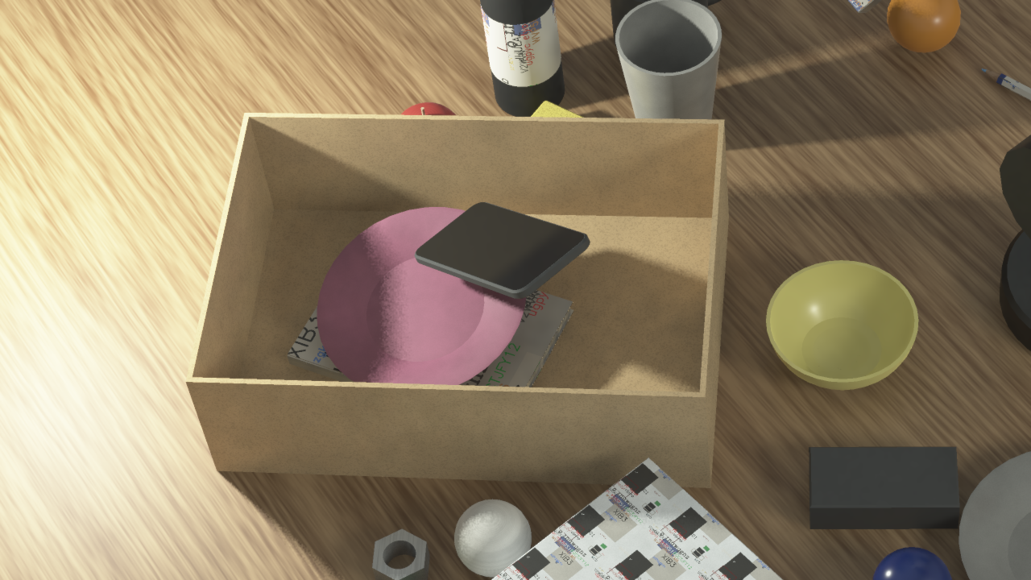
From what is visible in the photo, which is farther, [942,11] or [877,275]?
[942,11]

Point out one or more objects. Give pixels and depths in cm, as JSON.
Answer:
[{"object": "cup", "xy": [668, 51], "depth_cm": 207.3}, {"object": "block", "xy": [884, 487], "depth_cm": 183.1}]

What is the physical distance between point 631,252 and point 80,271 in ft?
1.488

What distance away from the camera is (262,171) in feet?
6.700

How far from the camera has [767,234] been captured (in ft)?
6.635

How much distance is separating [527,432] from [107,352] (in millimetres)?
379

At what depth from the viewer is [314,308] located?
6.618ft

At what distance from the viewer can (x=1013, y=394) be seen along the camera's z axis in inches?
75.09

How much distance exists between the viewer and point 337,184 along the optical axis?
204.8 centimetres

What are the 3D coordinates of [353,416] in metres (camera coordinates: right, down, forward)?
(-0.120, 0.094, 1.855)

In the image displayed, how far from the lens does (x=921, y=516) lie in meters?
1.829

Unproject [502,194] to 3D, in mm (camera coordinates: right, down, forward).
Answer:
(-11, -77, 2037)

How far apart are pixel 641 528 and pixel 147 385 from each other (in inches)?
17.23

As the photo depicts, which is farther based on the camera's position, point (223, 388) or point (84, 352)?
point (84, 352)

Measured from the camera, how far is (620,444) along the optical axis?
1847 mm

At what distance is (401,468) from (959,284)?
46.2 cm

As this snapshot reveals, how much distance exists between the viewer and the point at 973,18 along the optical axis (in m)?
2.141
